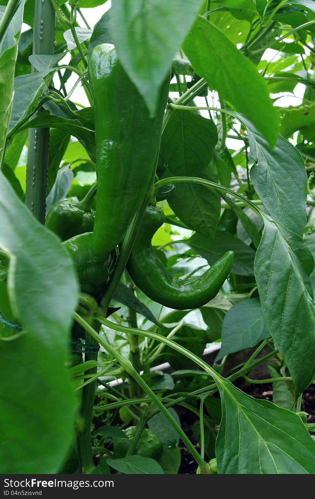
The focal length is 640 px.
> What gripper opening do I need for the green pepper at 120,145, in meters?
Roughly 0.046 meters.
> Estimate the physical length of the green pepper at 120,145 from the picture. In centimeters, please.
15.7 centimeters.
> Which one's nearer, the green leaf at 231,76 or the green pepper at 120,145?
The closer one is the green leaf.
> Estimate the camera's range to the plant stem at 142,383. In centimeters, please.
It's 51.5 centimeters away.
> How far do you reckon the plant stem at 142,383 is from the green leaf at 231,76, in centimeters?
About 25.0 centimeters.
